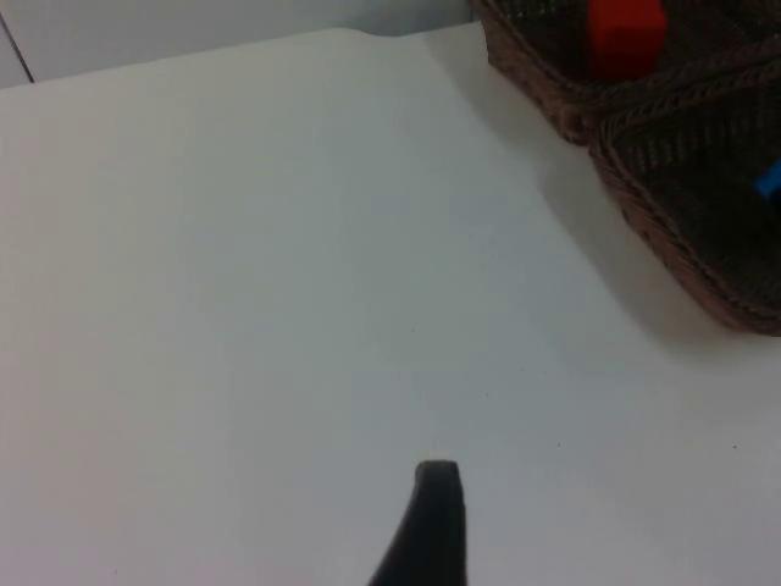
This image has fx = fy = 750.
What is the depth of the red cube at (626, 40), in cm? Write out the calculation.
Real size ≈ 5.6 cm
Endpoints: (588, 40), (664, 40)
Size in pixels = 664 - 588 = 76 px
Distance = focal length · real size / size in pixels = 750 · 5.6 / 76 = 55.3 cm
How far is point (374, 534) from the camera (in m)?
0.42
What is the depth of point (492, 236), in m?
0.55
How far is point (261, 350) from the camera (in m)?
0.49
